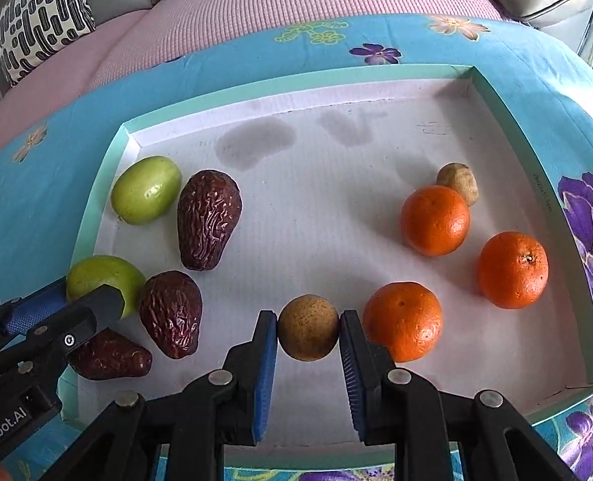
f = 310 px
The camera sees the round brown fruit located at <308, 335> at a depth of 111mm.
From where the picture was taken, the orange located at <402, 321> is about 116mm away.
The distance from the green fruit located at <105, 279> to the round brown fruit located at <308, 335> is 109mm.
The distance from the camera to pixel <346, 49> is 256mm.
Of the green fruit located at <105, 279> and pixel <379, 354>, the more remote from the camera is the green fruit located at <105, 279>.
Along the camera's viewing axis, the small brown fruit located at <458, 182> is 148mm out.
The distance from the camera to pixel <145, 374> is 146mm.
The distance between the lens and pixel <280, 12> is 338mm.
